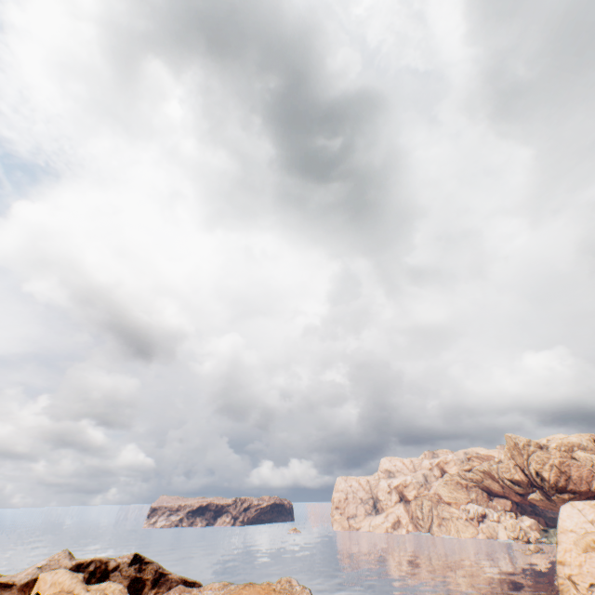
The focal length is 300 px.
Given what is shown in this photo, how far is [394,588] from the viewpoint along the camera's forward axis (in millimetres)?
77188

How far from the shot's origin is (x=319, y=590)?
75.7m

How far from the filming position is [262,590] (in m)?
37.9

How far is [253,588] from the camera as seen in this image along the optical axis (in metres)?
38.0

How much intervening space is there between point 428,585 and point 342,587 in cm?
2328

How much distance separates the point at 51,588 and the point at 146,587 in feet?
74.6

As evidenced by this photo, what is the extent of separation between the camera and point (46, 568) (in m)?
56.8

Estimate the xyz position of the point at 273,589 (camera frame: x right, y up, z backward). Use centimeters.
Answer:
(-306, -3775, -3841)

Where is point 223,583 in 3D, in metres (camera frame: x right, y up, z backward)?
(-13.00, -50.30, -52.34)

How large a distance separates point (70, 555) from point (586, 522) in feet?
378

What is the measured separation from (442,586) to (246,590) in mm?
73376

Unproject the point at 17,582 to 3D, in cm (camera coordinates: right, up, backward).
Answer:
(-4917, -4999, -5219)

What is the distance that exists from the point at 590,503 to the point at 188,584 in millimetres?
98298

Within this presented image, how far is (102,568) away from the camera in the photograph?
62.2 meters

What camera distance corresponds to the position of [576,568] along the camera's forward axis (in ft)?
214

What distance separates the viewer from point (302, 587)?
175 ft

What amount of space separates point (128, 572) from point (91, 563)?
8385 millimetres

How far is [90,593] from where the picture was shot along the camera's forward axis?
48594 mm
